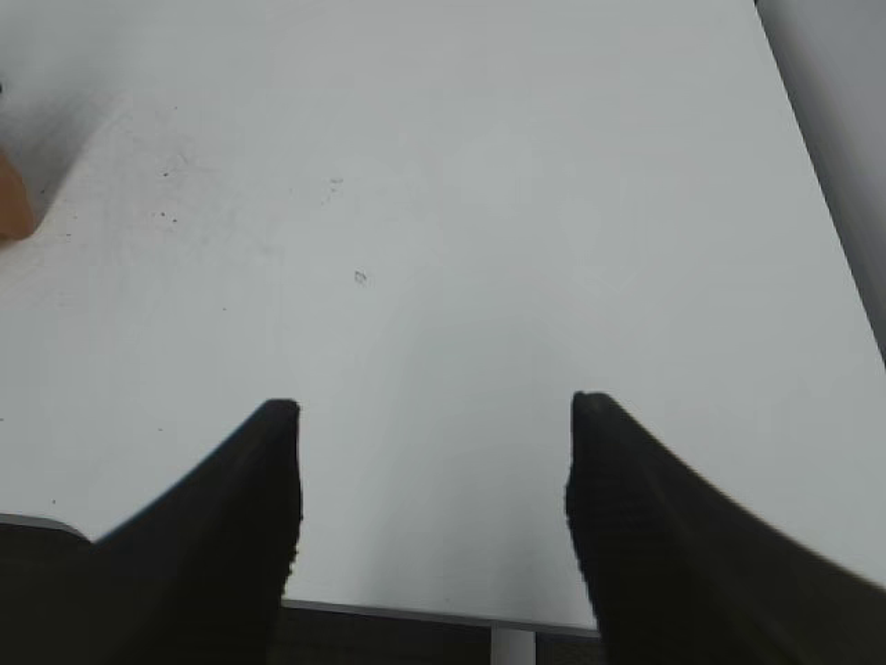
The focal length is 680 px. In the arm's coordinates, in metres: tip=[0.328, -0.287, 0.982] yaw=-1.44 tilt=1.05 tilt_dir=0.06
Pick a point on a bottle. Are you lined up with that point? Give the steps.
Bottle: at (10, 202)
Where the gripper would land, going straight down: (376, 651)
Gap right in the image ≈ -0.215 m
Gap up in the image ≈ 0.228 m
Image right, in the arm's axes = (cos(yaw), sin(yaw)) = (cos(-1.44), sin(-1.44)) = (0.130, -0.991)
Image up, in the arm's axes = (-sin(yaw), cos(yaw)) = (0.991, 0.130)
Move = gap right × image right + gap up × image up = -0.215 × (0.130, -0.991) + 0.228 × (0.991, 0.130) = (0.198, 0.243) m
New position = tip + move = (0.328, -0.287) + (0.198, 0.243) = (0.526, -0.044) m
Distance to move = √(0.198² + 0.243²) = 0.313 m
Lined up (within 0.02 m)? 0.313 ≥ 0.02, so no
